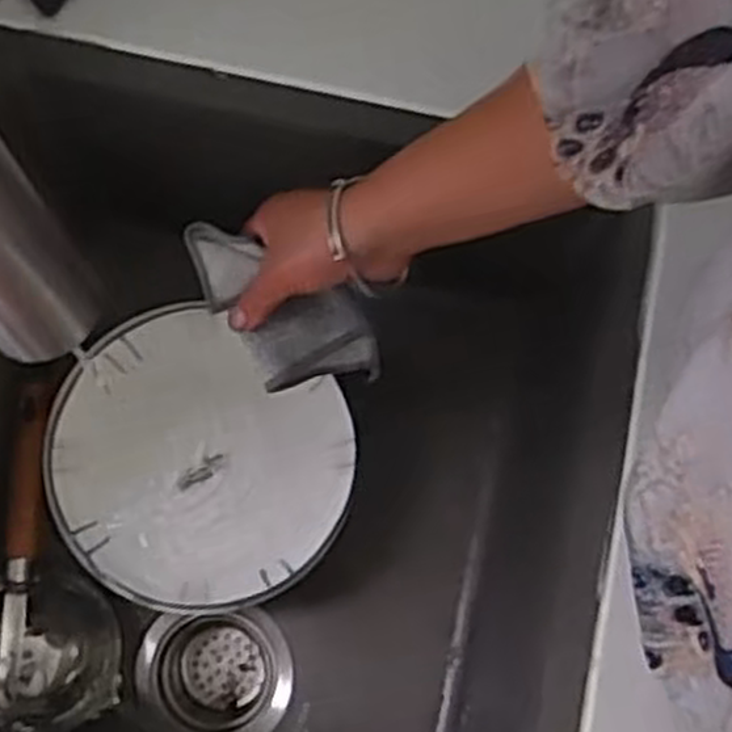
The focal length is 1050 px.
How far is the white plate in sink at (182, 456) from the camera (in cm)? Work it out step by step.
Opposite edges: (200, 301), (200, 614)
True span ≈ 21.5 cm
Span in the image = 614 − 301 = 313 px
Depth = focal length × true span ÷ span in the image = 1050 × 21.5 ÷ 313 = 72.1 cm
